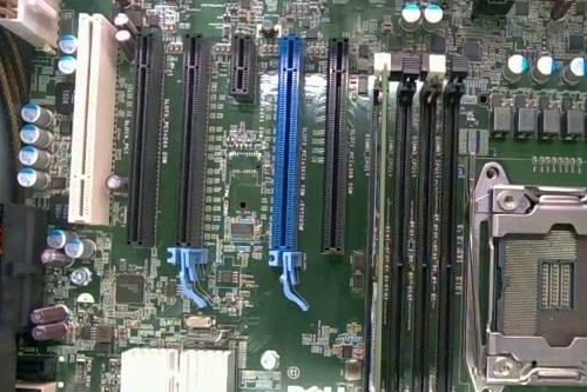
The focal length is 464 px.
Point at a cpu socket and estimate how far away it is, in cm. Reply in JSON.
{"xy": [558, 284], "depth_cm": 19.8}
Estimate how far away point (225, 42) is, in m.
0.205
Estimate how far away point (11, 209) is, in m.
0.181
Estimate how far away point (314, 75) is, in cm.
20.4
